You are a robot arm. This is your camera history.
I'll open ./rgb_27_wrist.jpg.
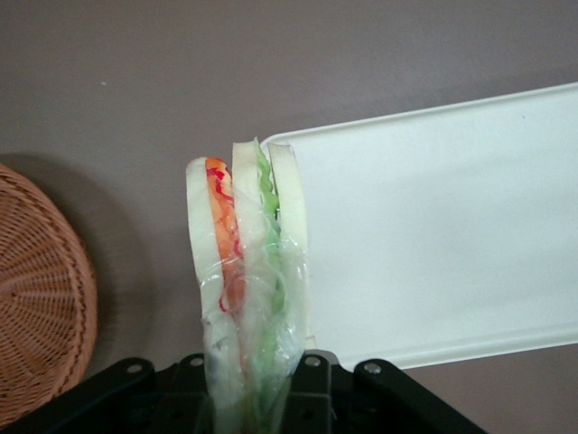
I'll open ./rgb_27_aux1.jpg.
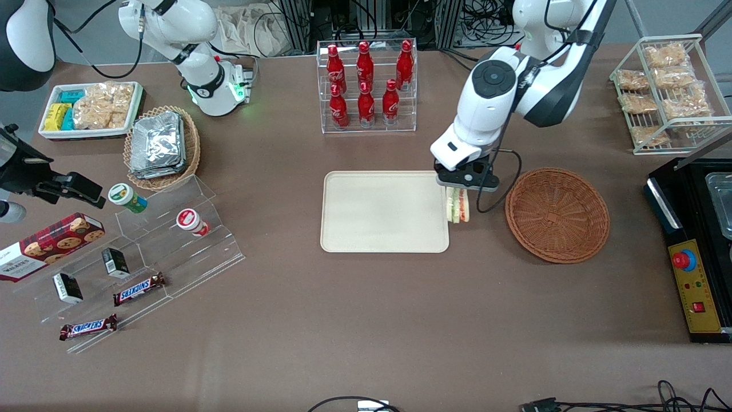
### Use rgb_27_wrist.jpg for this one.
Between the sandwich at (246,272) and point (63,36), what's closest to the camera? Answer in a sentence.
The sandwich at (246,272) is in front.

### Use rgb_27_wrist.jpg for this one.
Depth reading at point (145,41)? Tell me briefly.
Looks like 0.354 m.

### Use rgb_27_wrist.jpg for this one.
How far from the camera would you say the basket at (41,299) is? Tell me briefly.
Looks like 0.366 m.

